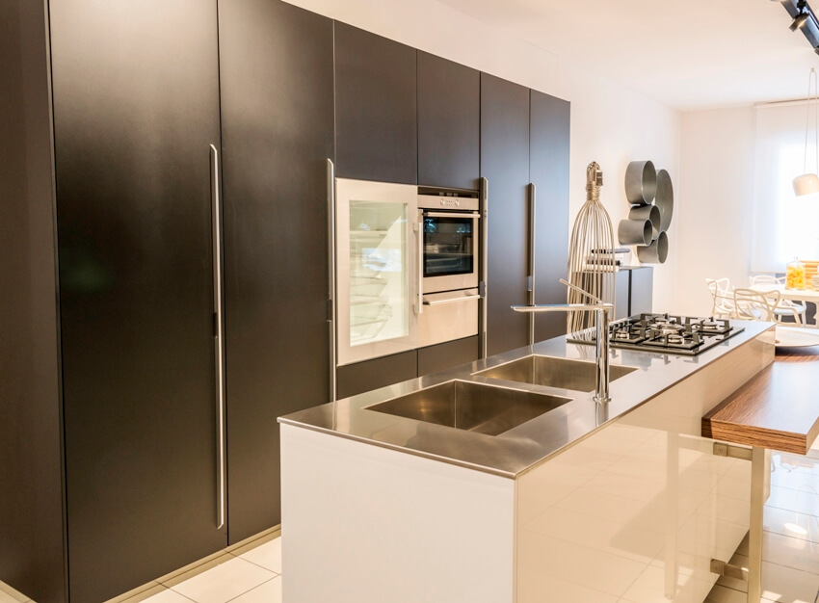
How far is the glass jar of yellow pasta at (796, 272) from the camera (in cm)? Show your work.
Edges: (795, 259), (795, 289)
Real size ~ 27.9 cm
Size in pixels = 289 - 259 = 30 px
Focal length ~ 690 px
Depth = focal length * real size / size in pixels = 690 * 27.9 / 30 = 641.7 cm
